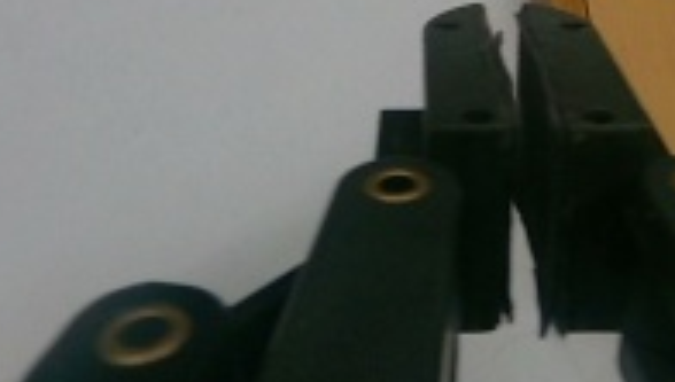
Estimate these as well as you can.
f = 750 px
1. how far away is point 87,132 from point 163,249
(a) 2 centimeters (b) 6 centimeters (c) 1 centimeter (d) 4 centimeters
d
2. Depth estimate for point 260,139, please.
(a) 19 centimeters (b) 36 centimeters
a
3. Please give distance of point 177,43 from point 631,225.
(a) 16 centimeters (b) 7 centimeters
a
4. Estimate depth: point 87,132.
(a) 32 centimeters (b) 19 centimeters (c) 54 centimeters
b
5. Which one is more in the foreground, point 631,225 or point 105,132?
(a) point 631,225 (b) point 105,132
a
